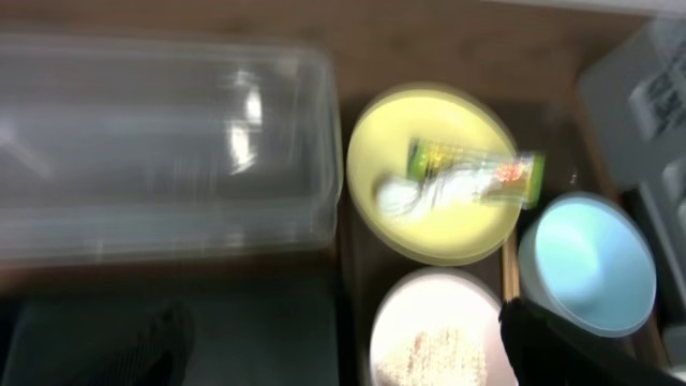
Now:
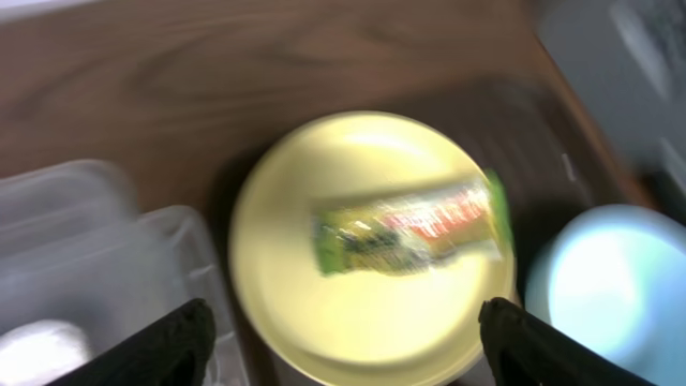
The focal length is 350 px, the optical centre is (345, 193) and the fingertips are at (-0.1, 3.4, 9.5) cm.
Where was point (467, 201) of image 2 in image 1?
[516, 167]
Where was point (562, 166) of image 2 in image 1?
[569, 172]
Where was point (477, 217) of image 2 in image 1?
[516, 179]
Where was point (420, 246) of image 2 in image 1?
[475, 184]
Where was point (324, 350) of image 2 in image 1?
[389, 224]
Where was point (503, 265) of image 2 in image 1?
[516, 212]
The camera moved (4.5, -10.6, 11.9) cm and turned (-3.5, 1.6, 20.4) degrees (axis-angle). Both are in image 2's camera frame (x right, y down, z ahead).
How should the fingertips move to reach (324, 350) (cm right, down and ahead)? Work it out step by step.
Match in image 1: (389, 224)
Lens distortion: small
Without the rotation = (389, 224) rotated by (3.5, -1.6, -20.4) degrees = (383, 187)
Shift in y = 187 - 350 = -163 px
Pixels from centre = 187 - 193 = -6 px
Depth = (focal length * move down - pixels from centre * move ahead) / shift = (350 * (-10.6) - (-6) * 11.9) / (-163) = (-3710 - (-71.4)) / (-163) = -3638.6 / (-163) = 22.3 cm
Right of the camera = (x - centre x) * depth / focal length = (324 - 345) * 22.3 / 350 = -1.3 cm
Down from the camera = (y - centre y) * depth / focal length = (350 - 193) * 22.3 / 350 = 10.0 cm
Offset = (right, down, depth) - fingertips = (-1.3, 10.0, 22.3) - (-0.1, 3.4, 9.5) = (-1.2, 6.6, 12.8) cm
Between the fingers? no
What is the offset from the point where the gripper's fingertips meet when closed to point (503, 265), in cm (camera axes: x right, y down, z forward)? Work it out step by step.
Match in image 1: (516, 212)
Lens distortion: small
Without the rotation = (516, 212) rotated by (3.5, -1.6, -20.4) degrees = (497, 132)
Shift in y = 132 - 265 = -133 px
Pixels from centre = 132 - 193 = -61 px
Depth = (focal length * move down - pixels from centre * move ahead) / shift = (350 * (-10.6) - (-61) * 11.9) / (-133) = (-3710 - (-725.9)) / (-133) = -2984.1 / (-133) = 22.4 cm
Right of the camera = (x - centre x) * depth / focal length = (503 - 345) * 22.4 / 350 = 10.1 cm
Down from the camera = (y - centre y) * depth / focal length = (265 - 193) * 22.4 / 350 = 4.6 cm
Offset = (right, down, depth) - fingertips = (10.1, 4.6, 22.4) - (-0.1, 3.4, 9.5) = (10.2, 1.2, 12.9) cm
Between the fingers? no
